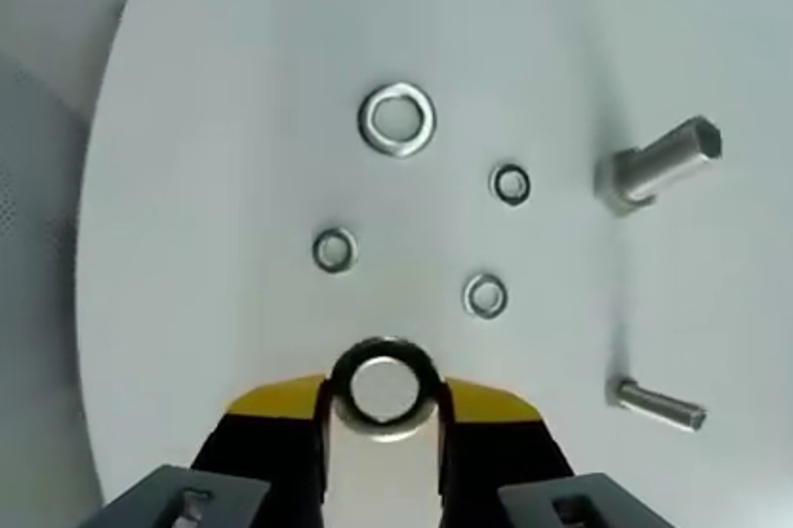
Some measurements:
[request] How broad is the silver washer at 399,92 in inches?
[reply] 1.3 in
[request] i need the depth for the silver washer at 399,92
Answer in inches.
[reply] 7.1 in
